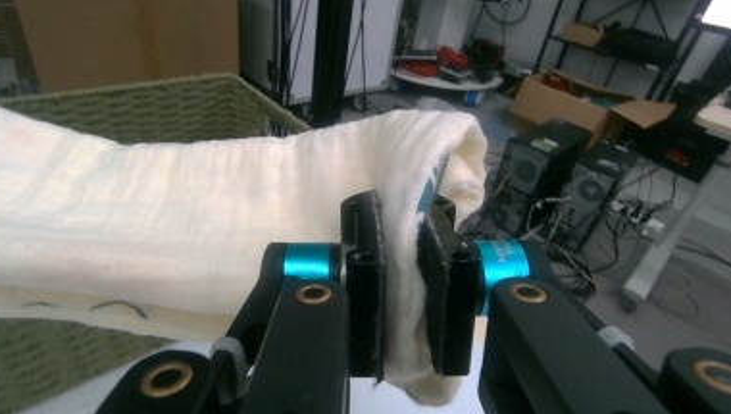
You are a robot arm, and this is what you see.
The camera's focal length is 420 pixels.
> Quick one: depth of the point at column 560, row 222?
5.2 ft or so.
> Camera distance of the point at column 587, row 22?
The depth is 9.4 ft.
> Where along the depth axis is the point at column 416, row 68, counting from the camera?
9.3 ft, roughly.
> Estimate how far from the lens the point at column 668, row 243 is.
Roughly 5.2 ft from the viewpoint.
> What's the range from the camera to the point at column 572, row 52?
About 9.7 ft.
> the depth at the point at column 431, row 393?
Looks like 0.3 ft.
